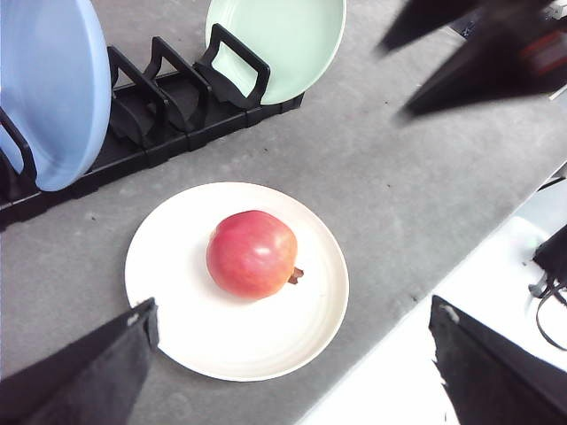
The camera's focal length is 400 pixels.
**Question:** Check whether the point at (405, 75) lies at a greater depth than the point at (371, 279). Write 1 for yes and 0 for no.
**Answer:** 1

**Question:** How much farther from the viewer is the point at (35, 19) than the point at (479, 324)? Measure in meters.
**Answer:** 0.262 m

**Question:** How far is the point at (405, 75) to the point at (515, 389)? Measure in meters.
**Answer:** 0.717 m

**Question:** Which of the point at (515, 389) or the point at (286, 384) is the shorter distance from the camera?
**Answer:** the point at (515, 389)

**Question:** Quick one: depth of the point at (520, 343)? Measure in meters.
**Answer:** 0.432 m

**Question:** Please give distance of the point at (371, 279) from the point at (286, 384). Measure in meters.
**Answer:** 0.147 m

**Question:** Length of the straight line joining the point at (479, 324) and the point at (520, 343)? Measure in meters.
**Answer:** 0.398 m

